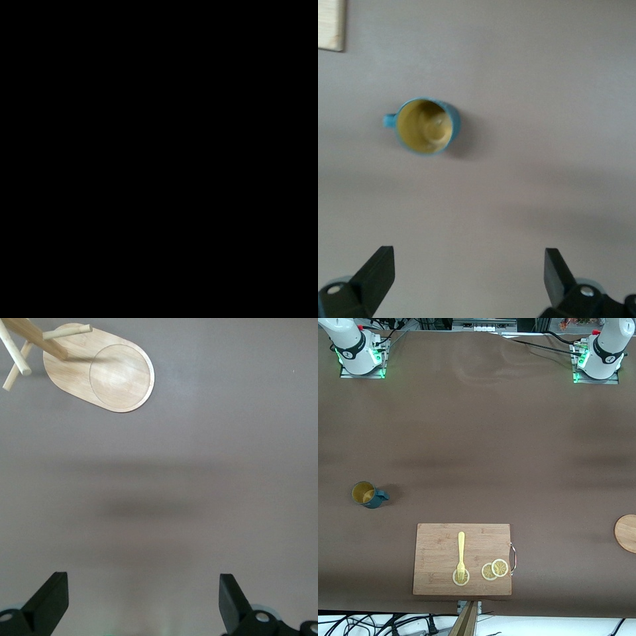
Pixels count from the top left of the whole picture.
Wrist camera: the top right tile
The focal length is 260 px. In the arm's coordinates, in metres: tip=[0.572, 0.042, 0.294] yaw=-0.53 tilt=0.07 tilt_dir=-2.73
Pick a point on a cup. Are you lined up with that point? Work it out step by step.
Cup: at (428, 126)
Where the gripper would land: (488, 163)
Error right in the picture: about -0.106 m
Error up in the picture: about 0.066 m
Picture right, in the arm's axes = (cos(yaw), sin(yaw)) = (cos(-0.53), sin(-0.53)) = (0.863, -0.506)
Picture up, in the arm's axes = (-sin(yaw), cos(yaw)) = (0.506, 0.863)
Move = error right * picture right + error up * picture up = -0.106 * (0.863, -0.506) + 0.066 * (0.506, 0.863) = (-0.058, 0.111) m
New position = tip + move = (0.572, 0.042) + (-0.058, 0.111) = (0.514, 0.153) m
Distance to move = sqrt((-0.058)^2 + 0.111^2) = 0.125 m
Lined up (within 0.02 m)? 0.125 >= 0.02, so no
